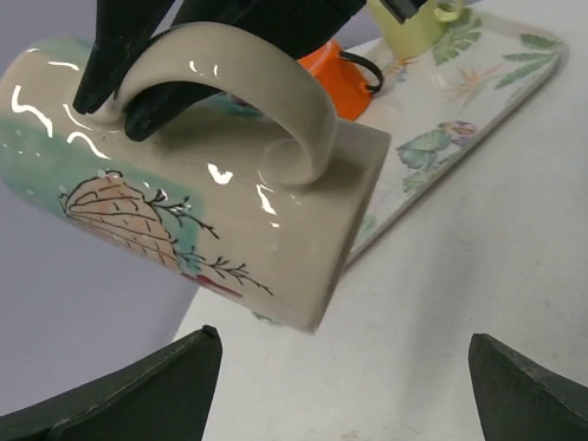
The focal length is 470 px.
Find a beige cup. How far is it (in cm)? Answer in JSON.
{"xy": [245, 200], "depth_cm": 15.6}
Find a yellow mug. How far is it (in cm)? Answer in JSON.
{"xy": [408, 38], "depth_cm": 60.7}
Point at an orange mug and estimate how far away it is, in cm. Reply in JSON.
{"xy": [331, 65], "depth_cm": 58.2}
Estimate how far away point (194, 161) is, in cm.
15.7
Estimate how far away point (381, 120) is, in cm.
59.8
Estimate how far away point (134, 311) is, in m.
0.619
